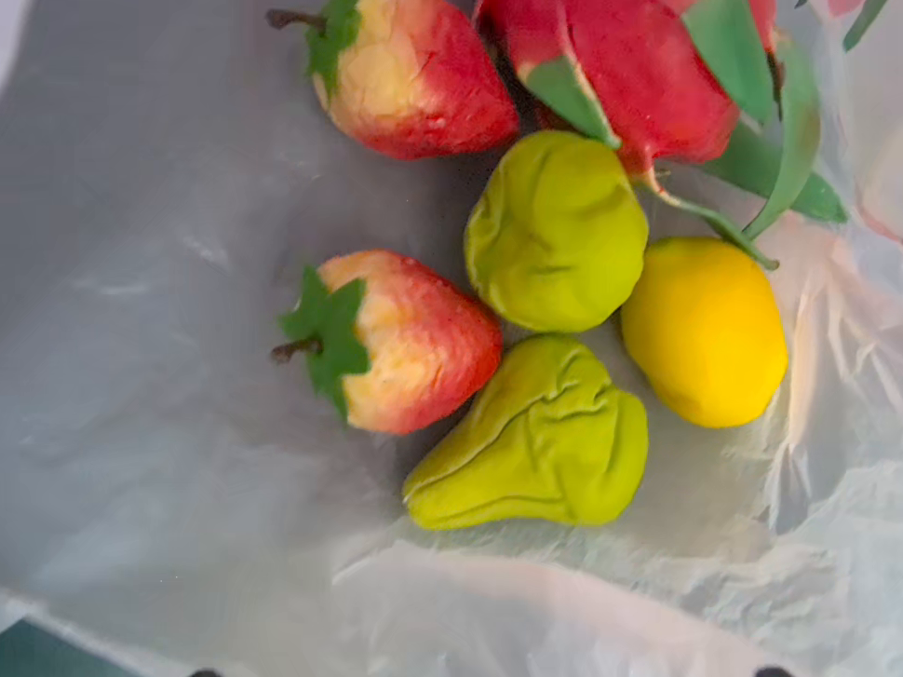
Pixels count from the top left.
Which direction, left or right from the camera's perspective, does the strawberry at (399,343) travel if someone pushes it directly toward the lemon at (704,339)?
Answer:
right
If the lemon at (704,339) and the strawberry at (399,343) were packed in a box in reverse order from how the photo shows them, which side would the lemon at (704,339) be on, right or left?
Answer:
left
